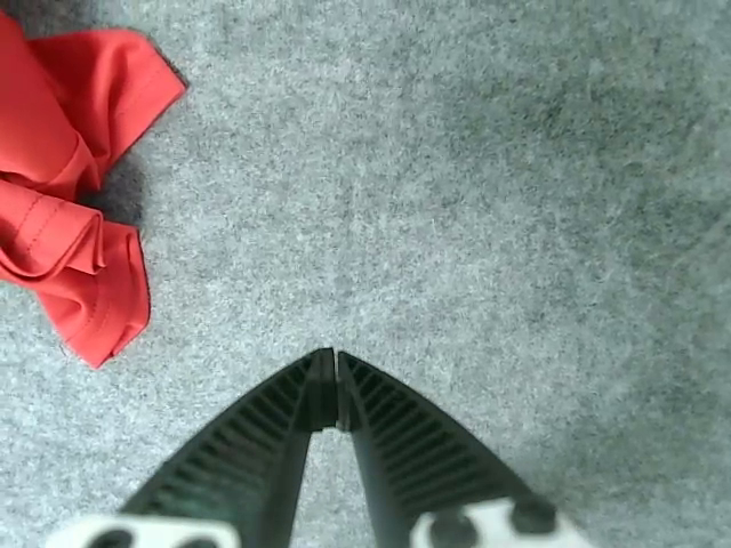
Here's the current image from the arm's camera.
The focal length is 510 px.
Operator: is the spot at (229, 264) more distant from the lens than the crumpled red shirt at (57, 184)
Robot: yes
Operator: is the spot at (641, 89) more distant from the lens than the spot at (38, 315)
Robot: no
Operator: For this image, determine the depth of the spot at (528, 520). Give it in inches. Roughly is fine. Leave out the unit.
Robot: 3
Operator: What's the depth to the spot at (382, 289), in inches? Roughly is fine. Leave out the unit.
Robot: 9
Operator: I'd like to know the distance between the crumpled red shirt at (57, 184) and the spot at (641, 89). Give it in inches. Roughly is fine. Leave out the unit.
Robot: 9
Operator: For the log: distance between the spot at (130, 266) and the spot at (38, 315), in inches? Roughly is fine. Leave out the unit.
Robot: 2
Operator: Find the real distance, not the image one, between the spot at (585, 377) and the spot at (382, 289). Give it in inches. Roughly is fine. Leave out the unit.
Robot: 4
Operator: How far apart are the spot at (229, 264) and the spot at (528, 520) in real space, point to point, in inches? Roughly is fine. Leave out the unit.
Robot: 7
